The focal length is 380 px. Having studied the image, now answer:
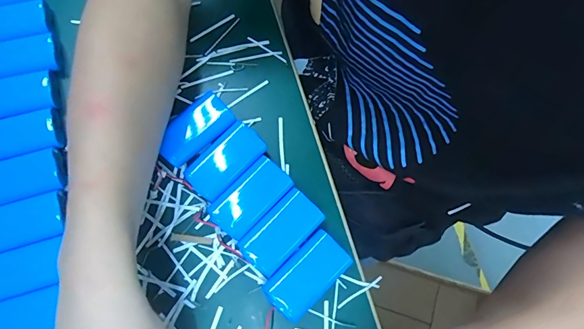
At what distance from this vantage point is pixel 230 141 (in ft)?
1.067

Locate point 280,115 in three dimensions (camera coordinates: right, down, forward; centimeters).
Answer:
(-1.0, -4.5, 34.9)

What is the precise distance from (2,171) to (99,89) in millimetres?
141

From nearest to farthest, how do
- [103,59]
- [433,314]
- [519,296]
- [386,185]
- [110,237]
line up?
[110,237] < [103,59] < [519,296] < [386,185] < [433,314]

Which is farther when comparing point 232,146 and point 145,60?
point 232,146

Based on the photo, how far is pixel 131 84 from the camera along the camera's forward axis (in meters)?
0.265

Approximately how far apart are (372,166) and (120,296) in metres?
0.290

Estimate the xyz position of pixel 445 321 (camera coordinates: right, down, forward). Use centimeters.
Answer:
(38.2, 39.1, 98.3)

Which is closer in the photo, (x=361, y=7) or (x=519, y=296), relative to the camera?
(x=361, y=7)

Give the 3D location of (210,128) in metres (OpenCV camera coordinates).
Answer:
(-0.070, -0.032, 0.328)

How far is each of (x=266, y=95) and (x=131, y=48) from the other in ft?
0.423

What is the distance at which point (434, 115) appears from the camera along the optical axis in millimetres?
335

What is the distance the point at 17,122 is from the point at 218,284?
0.729 ft

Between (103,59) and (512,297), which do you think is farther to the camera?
(512,297)

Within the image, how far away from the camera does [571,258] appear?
32.6 centimetres

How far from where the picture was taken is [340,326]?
309 mm

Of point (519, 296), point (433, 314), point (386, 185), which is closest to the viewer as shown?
point (519, 296)

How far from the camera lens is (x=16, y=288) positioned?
0.285 m

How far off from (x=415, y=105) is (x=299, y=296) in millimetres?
191

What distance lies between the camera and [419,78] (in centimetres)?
29.8

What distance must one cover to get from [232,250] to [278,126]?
116 mm

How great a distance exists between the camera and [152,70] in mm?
281

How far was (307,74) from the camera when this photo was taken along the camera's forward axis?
0.445m
